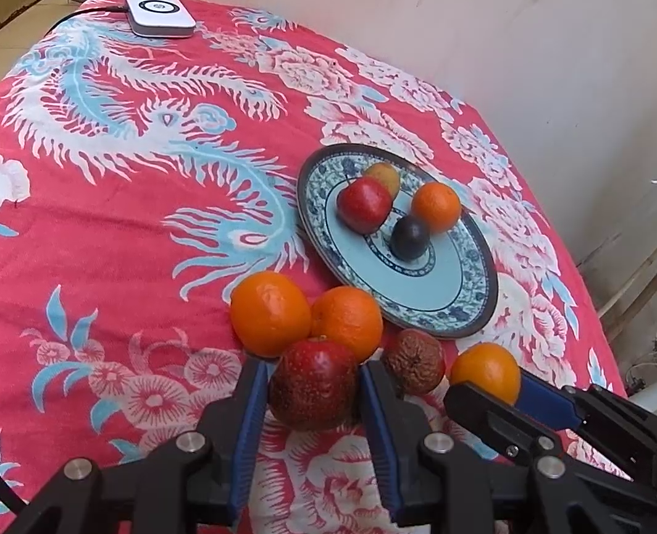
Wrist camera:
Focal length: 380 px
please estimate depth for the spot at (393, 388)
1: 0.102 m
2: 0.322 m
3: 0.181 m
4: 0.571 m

1: 0.102 m

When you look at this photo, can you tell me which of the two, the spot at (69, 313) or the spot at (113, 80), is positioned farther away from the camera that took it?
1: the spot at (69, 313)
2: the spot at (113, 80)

2: the spot at (113, 80)

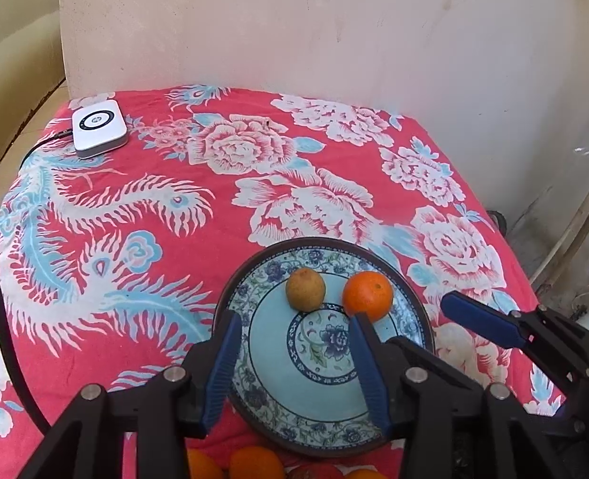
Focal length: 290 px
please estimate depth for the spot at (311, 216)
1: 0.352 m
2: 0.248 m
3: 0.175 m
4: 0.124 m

2: 0.248 m

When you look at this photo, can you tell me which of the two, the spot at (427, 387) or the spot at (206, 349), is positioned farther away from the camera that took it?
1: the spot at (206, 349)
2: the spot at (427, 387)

1: the spot at (206, 349)

